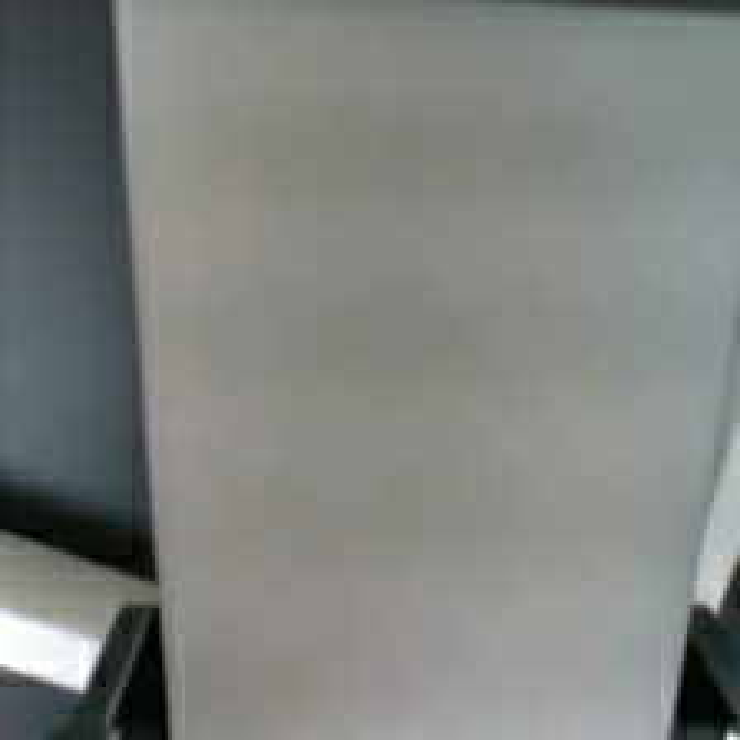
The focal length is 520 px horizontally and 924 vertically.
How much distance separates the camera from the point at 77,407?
0.249m

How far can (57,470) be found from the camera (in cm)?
25.7

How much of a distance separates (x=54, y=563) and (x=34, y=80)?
13.4cm

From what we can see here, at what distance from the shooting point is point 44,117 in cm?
21.8

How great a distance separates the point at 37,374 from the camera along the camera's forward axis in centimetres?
24.6

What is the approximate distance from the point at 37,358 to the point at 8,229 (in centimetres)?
3.5

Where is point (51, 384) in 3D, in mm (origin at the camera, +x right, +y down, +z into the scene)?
(-153, 6, 247)

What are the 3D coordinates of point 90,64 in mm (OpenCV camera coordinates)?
(-116, -69, 214)

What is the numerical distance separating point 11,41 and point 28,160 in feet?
0.090

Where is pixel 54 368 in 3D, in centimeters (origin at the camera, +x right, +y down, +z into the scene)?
(-15.0, 0.1, 24.5)

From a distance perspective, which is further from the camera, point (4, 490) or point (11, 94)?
point (4, 490)

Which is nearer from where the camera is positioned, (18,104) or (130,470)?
(18,104)

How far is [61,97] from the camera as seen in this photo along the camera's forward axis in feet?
0.709

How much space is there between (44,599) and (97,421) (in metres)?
0.060

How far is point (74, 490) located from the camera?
0.260m

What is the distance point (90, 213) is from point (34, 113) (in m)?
0.030

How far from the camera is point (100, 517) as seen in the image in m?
0.263

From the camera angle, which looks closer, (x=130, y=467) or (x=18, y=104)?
(x=18, y=104)

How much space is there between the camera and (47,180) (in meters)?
0.224

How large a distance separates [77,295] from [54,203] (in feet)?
0.080

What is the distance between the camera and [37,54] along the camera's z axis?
0.213 m
